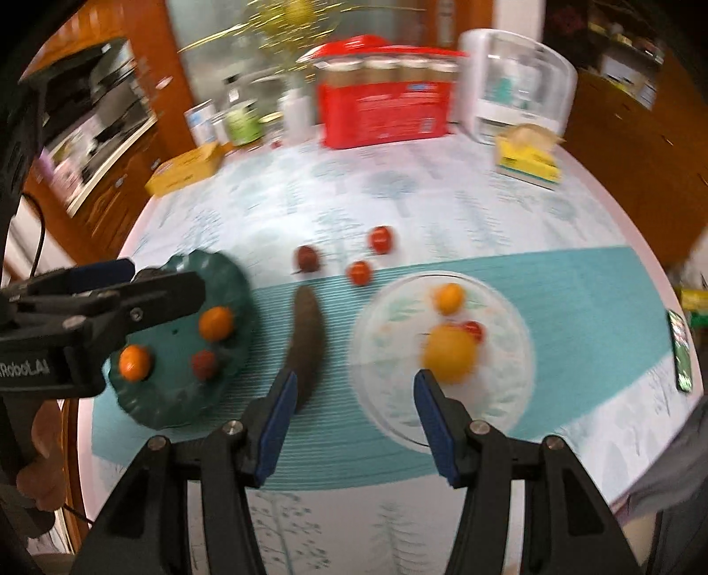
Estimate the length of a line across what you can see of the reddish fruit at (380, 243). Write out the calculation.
Real size ≈ 3.4 cm
Endpoints: (380, 226), (381, 254)
Size in pixels = √((381 − 380)² + (254 − 226)²) = 28 px
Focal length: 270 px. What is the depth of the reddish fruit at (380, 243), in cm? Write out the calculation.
Depth = focal length × real size / size in pixels = 270 × 3.4 / 28 = 32.8 cm
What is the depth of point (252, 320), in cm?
25.9
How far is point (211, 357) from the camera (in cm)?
24.0
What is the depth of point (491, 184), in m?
0.398
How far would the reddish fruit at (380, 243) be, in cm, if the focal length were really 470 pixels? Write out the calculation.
Depth = focal length × real size / size in pixels = 470 × 3.4 / 28 = 57.1 cm
